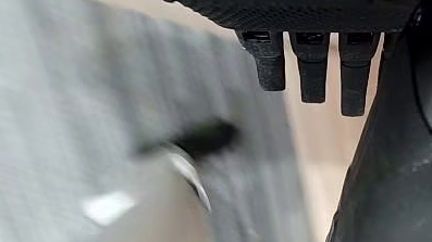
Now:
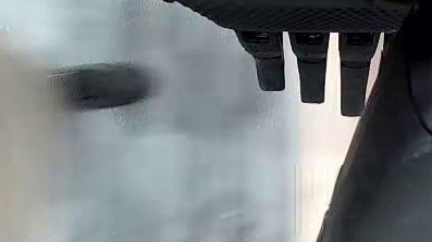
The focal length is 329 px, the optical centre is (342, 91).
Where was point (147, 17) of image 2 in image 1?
[210, 94]
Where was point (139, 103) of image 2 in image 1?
[215, 160]
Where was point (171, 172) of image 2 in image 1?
[245, 206]
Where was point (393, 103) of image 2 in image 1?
on the gripper
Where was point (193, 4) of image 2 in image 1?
on the gripper
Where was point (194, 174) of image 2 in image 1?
[261, 205]
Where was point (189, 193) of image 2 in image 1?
[260, 219]
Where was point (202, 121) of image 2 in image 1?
[262, 164]
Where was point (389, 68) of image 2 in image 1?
on the gripper
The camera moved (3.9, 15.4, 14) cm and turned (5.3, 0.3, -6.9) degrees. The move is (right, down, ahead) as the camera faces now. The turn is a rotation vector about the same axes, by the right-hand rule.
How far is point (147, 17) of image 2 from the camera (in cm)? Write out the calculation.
In image 1: (210, 94)
Lens distortion: small
With the camera's turn undone = (210, 94) rotated by (-5.3, -0.3, 6.9) degrees = (206, 108)
Parallax in y = 108 - 17 = 91 px
Pixels from centre = 108 - 91 = 17 px
Depth = (focal length * move down - pixels from centre * move ahead) / parallax = (329 * 15.4 - 17 * 14) / 91 = (5066.6 - 238) / 91 = 4828.6 / 91 = 53.1 cm
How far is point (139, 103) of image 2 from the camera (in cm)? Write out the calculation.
In image 1: (215, 160)
Lens distortion: small
With the camera's turn undone = (215, 160) rotated by (-5.3, -0.3, 6.9) degrees = (201, 176)
Parallax in y = 176 - 103 = 73 px
Pixels from centre = 176 - 91 = 85 px
Depth = (focal length * move down - pixels from centre * move ahead) / parallax = (329 * 15.4 - 85 * 14) / 73 = (5066.6 - 1190) / 73 = 3876.6 / 73 = 53.1 cm
